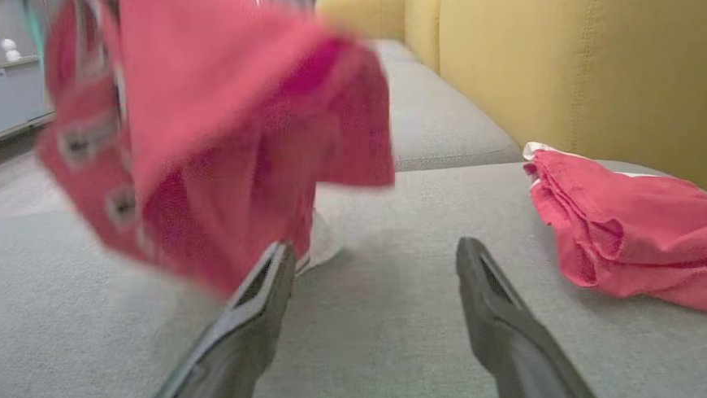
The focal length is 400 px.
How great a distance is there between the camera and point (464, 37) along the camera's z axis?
1.143 metres

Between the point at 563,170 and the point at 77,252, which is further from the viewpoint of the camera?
the point at 77,252

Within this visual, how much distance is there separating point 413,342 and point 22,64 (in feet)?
10.113

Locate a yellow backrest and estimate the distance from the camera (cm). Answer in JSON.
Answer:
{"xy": [621, 33], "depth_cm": 51.9}

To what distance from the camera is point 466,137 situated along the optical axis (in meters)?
0.676

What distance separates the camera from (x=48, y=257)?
367mm

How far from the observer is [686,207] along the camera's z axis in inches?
10.82

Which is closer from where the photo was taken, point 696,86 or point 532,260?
point 532,260

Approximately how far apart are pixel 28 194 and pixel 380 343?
205.6cm

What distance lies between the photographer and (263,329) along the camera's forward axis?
0.273ft

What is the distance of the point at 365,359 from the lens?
0.223 metres

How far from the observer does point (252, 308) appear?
0.085 m

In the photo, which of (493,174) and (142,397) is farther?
(493,174)

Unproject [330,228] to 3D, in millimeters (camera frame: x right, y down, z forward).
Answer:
(-20, 26, 353)

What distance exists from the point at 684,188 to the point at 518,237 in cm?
14.7

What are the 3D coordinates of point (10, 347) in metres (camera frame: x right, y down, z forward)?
(-0.228, 0.098, 0.261)

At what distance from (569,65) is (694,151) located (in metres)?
0.237

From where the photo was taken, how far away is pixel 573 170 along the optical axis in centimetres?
31.1
